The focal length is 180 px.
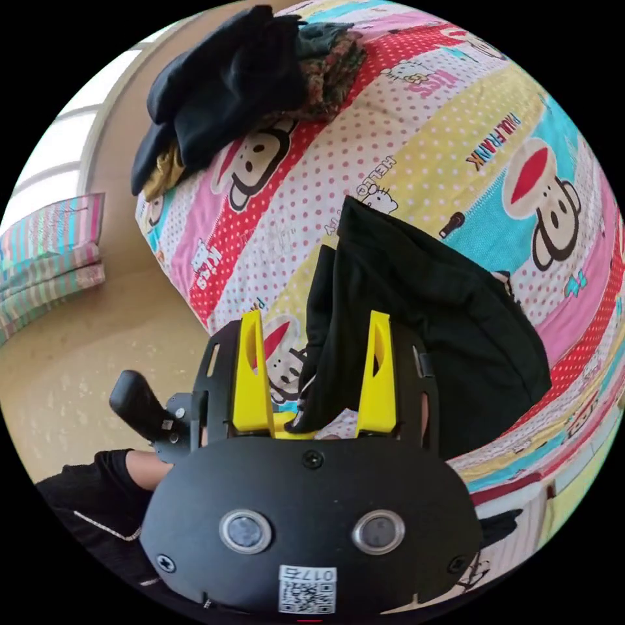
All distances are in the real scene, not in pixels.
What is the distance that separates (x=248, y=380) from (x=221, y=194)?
1.038ft

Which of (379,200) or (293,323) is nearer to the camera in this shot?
(379,200)

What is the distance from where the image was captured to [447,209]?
5.28 inches

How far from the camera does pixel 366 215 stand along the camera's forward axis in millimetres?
157

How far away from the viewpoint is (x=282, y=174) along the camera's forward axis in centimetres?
19.0

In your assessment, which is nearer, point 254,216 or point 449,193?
point 449,193

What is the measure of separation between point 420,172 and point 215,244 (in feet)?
1.037

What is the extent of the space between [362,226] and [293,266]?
0.326 feet

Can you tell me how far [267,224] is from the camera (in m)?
0.223

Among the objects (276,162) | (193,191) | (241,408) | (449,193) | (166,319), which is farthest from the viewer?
(166,319)

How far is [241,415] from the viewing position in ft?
0.201

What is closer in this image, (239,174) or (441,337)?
(441,337)

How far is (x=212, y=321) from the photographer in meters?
0.321

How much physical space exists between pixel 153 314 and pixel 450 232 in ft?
4.028

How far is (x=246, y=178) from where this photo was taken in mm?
214

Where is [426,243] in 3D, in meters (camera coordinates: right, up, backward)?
(0.111, 0.074, -0.148)

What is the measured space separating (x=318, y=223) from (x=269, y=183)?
0.318ft

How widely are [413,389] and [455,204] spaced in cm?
18.8

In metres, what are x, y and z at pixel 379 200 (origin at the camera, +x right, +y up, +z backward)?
(0.069, 0.124, -0.160)

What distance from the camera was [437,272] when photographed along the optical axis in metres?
0.147

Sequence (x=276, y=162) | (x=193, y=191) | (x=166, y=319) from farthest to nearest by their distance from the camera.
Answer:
(x=166, y=319) → (x=193, y=191) → (x=276, y=162)

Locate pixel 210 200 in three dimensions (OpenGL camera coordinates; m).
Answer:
(-0.182, 0.211, -0.255)

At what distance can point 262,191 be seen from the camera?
0.690 feet
